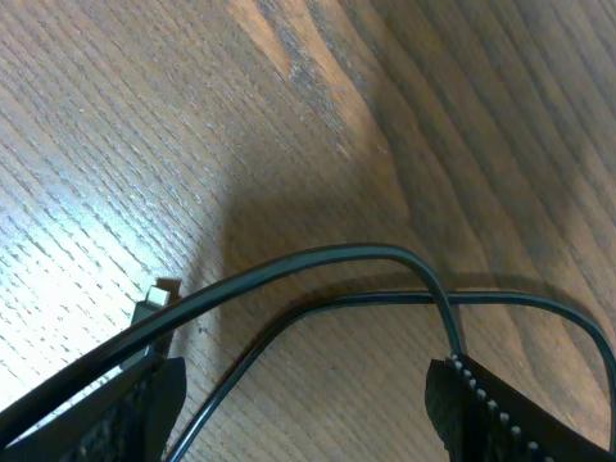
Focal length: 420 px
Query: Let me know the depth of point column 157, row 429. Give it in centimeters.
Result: 8.8
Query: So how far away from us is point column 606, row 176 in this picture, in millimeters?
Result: 151
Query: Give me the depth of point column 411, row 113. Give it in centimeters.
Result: 13.7
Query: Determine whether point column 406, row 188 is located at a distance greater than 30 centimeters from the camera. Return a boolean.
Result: False
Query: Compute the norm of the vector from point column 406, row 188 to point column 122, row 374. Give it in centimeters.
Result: 10.0
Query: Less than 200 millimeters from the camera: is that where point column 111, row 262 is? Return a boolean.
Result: True
